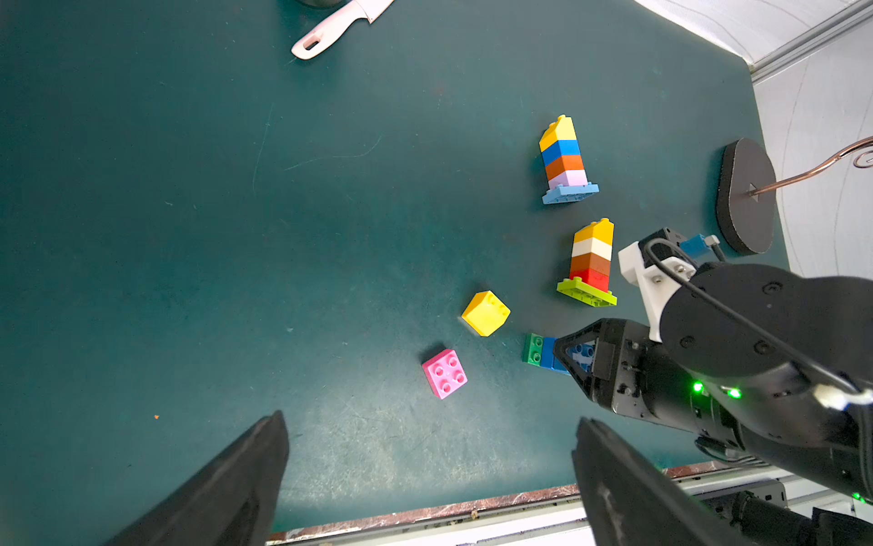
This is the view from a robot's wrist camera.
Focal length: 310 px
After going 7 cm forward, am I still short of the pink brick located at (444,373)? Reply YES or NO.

YES.

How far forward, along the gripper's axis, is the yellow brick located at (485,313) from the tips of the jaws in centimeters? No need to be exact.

19 cm.

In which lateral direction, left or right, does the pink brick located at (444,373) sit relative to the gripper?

Right.

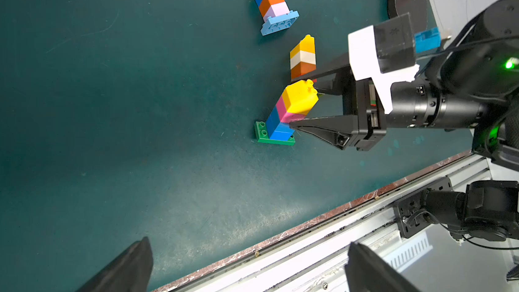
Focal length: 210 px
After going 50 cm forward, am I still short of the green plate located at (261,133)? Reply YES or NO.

NO.

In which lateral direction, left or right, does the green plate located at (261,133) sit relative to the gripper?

Right.

